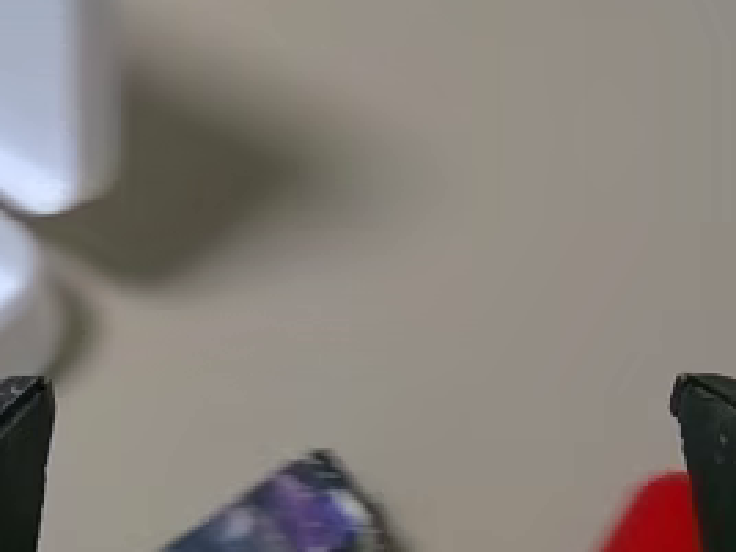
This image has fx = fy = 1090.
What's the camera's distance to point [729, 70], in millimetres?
230 millimetres
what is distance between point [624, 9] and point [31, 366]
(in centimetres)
15.0 centimetres
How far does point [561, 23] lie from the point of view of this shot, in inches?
9.5 inches
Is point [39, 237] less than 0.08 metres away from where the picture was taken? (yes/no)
No
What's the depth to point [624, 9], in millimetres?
245 millimetres
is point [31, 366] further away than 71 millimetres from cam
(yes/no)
Yes
